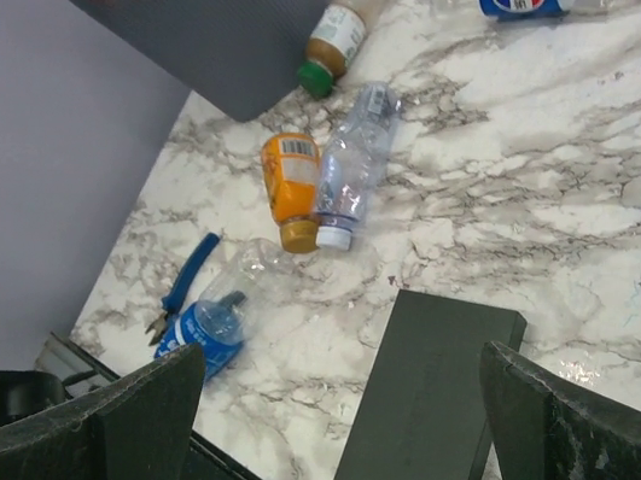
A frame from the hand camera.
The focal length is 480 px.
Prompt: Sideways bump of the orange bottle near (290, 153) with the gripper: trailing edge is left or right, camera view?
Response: right

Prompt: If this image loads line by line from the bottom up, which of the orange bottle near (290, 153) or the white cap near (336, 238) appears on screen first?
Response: the white cap

